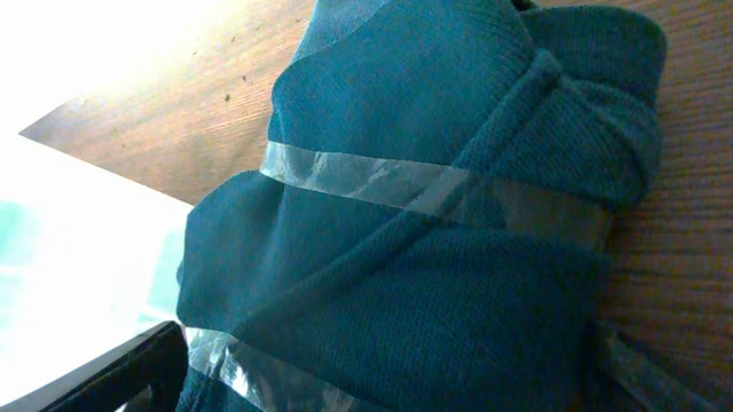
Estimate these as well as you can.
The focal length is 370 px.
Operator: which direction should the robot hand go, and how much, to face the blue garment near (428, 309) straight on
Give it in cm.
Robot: 1.4 cm right and 1.9 cm up.
